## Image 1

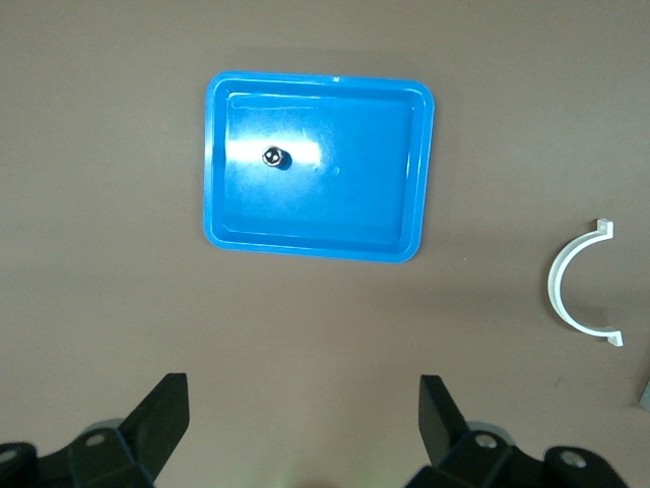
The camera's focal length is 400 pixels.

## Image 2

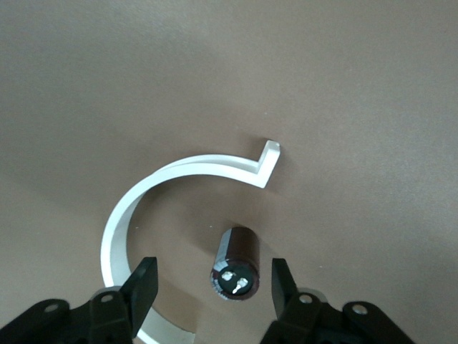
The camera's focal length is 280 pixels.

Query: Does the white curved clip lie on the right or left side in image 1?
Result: right
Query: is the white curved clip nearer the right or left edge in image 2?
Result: left
